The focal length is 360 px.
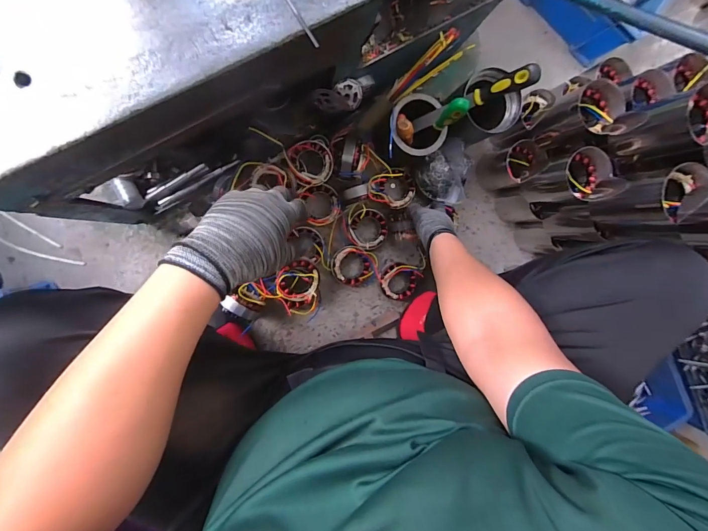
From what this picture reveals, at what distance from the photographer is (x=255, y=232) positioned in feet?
1.19

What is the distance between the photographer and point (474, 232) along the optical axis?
877 mm

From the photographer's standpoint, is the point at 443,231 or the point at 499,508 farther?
the point at 443,231

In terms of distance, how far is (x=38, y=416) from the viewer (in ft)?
0.88

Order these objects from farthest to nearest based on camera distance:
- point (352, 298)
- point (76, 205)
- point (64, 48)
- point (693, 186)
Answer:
point (352, 298)
point (693, 186)
point (76, 205)
point (64, 48)

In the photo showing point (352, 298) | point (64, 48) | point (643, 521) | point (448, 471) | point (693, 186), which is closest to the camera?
point (643, 521)

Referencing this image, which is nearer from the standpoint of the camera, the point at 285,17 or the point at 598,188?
the point at 285,17

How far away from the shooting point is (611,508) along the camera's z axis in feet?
0.66

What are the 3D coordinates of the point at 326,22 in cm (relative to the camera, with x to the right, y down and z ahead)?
(-2.8, -24.5, 36.2)

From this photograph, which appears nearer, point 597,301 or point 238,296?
point 597,301

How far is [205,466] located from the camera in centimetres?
40.2

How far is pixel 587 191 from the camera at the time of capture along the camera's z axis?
65.2 cm

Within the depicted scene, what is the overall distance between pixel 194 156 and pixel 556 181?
76.5 cm

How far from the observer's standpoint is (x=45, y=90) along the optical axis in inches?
12.68

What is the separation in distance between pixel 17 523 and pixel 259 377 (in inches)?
9.49

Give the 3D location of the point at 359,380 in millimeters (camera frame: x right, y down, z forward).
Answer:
(6, 120, 376)

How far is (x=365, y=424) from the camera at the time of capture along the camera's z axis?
318 millimetres

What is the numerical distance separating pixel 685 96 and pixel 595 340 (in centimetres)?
38.5

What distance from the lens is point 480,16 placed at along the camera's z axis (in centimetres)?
60.4

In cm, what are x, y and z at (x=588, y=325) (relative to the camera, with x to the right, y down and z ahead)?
(29.6, 7.6, 45.5)

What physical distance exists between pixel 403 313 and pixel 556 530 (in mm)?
617

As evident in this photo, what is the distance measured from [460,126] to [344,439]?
2.062 feet

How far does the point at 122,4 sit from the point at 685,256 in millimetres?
629
